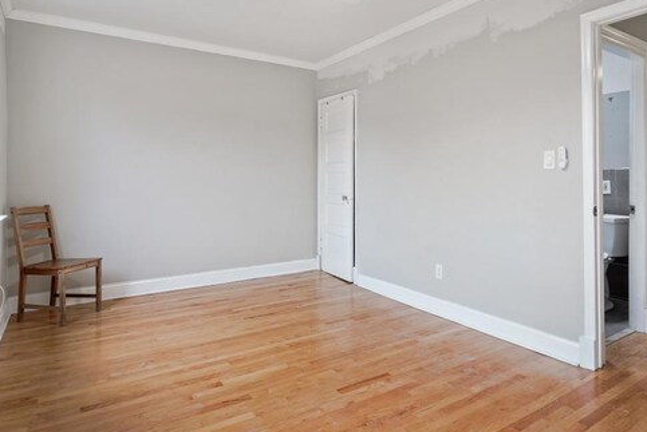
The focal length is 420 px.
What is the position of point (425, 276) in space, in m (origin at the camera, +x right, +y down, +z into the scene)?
(0.92, 0.53, 3.74)

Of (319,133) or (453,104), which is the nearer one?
(453,104)

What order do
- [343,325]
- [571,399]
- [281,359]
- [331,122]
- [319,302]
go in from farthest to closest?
[331,122]
[319,302]
[343,325]
[281,359]
[571,399]

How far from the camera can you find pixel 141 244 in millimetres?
4436

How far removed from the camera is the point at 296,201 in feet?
17.2

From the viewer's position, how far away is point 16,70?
3856mm

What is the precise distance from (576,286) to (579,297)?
66 millimetres

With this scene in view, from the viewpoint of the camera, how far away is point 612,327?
3170mm

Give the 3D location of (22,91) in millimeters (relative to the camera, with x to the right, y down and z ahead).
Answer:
(-2604, -1097, 3885)

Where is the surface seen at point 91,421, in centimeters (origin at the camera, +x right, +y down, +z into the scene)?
(-109, 97, 218)

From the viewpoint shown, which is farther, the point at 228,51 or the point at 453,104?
the point at 228,51

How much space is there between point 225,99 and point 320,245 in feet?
6.77

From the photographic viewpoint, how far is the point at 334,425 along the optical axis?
207cm

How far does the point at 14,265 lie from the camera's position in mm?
3932

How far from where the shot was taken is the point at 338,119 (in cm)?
488

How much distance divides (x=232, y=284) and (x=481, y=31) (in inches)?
139

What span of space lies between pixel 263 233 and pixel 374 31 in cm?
256

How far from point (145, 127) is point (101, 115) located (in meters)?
0.38

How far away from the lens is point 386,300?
4.09 meters

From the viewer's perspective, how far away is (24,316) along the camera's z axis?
3.81 meters

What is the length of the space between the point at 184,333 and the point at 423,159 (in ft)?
7.90

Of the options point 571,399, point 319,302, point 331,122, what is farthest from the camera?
point 331,122

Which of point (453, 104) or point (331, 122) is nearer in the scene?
point (453, 104)
